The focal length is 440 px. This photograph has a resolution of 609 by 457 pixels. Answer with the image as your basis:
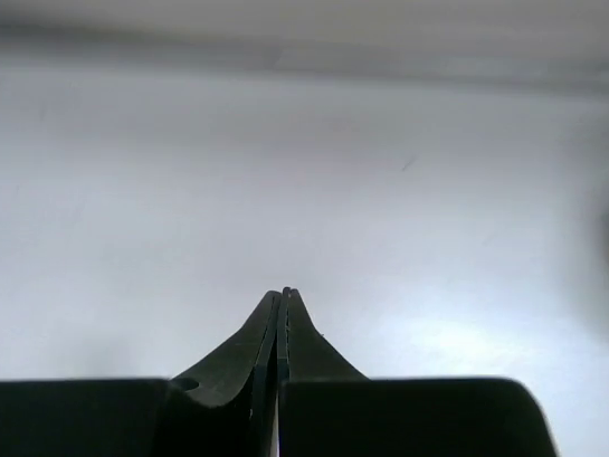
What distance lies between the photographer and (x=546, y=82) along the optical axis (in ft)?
1.368

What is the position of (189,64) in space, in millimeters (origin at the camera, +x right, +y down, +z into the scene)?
(-122, -174, 470)

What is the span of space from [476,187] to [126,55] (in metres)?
0.391

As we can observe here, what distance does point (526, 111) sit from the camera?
403 mm

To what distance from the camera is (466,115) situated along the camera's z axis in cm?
40.8

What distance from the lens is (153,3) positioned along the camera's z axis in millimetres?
431

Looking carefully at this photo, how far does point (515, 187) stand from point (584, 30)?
0.495 ft

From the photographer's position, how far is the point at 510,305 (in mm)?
336

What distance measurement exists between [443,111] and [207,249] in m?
0.249

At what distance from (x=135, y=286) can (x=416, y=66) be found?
334 millimetres

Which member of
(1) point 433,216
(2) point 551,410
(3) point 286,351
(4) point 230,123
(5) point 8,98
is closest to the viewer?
(3) point 286,351

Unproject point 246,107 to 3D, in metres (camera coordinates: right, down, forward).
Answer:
(-0.057, -0.118, 0.436)

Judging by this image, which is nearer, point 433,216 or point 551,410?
point 551,410

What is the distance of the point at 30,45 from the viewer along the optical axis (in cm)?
50.8

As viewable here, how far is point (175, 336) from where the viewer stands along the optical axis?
35.1 cm

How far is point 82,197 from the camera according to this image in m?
0.414

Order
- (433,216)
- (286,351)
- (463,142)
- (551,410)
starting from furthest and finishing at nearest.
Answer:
(463,142), (433,216), (551,410), (286,351)

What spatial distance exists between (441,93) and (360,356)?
0.257 meters

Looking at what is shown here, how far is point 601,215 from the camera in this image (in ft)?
1.172

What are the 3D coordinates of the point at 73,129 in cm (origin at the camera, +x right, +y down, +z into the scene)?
(-23.6, -10.1, 44.8)

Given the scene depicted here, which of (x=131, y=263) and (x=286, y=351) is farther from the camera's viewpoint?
(x=131, y=263)

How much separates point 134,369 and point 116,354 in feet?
0.067

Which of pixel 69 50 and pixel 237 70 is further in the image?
pixel 69 50
